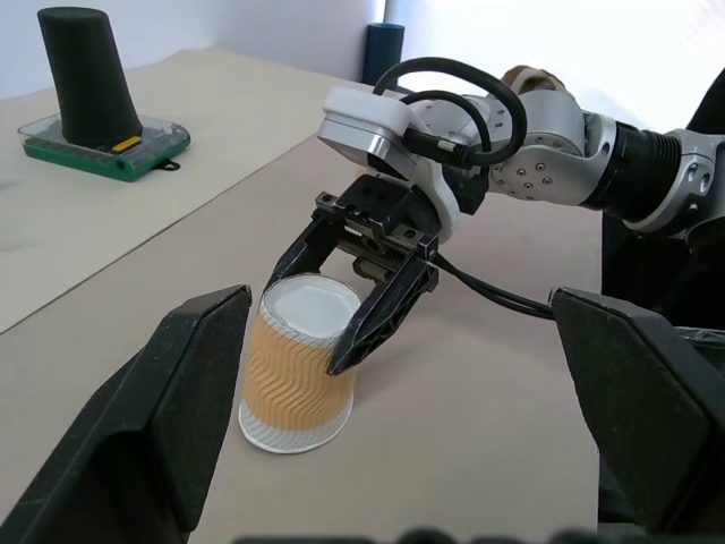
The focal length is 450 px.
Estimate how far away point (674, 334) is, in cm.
7.2
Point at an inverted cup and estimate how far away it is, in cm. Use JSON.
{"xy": [299, 366], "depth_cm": 22.3}
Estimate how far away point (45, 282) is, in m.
0.34
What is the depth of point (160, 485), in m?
0.06
